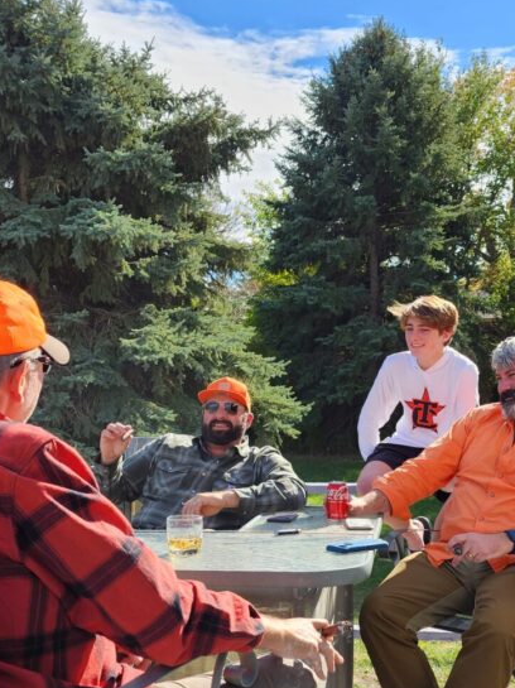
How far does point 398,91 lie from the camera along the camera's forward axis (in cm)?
1449

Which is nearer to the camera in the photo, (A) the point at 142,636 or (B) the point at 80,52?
(A) the point at 142,636

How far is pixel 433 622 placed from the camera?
9.27ft

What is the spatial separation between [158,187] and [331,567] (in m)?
8.20

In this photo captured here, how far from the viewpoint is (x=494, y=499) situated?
10.1 ft

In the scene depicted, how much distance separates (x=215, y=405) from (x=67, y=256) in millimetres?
6429

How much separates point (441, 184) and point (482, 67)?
6757 millimetres

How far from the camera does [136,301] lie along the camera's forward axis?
10.3 metres

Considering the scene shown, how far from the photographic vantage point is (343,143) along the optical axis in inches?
574

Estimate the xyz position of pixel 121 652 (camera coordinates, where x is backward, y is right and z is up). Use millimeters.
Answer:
(-1811, -280, -633)

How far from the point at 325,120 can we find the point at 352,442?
5146mm

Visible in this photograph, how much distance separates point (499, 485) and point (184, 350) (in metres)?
6.55

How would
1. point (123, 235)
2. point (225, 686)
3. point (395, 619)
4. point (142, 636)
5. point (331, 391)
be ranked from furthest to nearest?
point (331, 391)
point (123, 235)
point (395, 619)
point (225, 686)
point (142, 636)

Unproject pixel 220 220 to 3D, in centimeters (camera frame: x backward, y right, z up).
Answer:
(-1075, -43, 141)

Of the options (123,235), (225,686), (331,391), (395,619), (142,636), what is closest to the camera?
(142,636)

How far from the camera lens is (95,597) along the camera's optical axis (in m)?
1.39

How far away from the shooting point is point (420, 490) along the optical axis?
325 cm

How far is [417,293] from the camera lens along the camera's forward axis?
45.6ft

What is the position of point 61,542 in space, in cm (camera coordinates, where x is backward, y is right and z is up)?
(-137, -30, -30)

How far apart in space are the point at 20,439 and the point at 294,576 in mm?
869

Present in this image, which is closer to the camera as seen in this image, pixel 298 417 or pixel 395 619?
pixel 395 619

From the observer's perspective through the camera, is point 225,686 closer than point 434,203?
Yes

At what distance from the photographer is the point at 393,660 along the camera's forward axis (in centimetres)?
273
